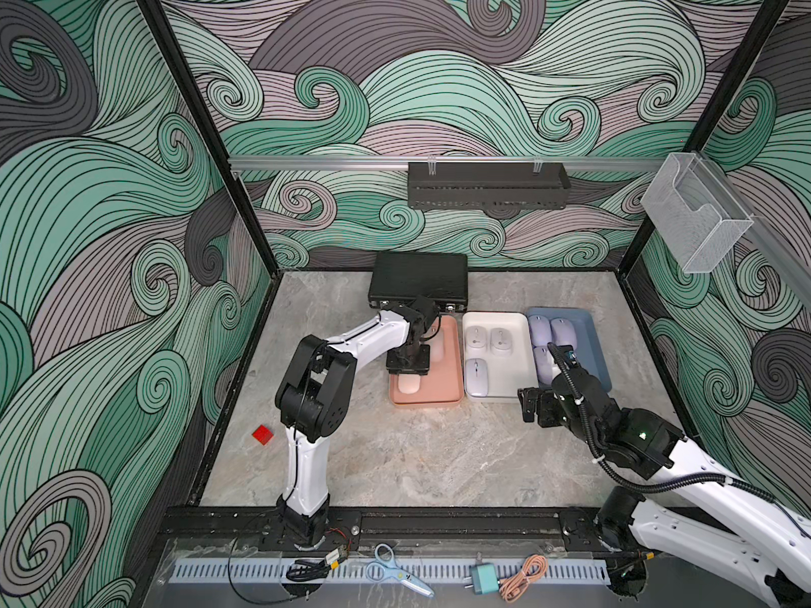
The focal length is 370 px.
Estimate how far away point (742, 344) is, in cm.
81.4
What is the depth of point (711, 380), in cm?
89.9
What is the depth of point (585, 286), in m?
1.20
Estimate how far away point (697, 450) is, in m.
0.49
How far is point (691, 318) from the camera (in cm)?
97.2
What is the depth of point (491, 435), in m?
0.88
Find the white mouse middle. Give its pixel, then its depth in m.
(476, 336), 1.037 m
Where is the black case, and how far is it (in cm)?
(447, 275), 113.0 cm
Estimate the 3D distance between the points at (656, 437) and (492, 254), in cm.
81.8
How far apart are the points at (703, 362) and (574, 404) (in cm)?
62.3
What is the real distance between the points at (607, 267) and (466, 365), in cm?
66.5
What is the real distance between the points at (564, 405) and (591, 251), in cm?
82.1
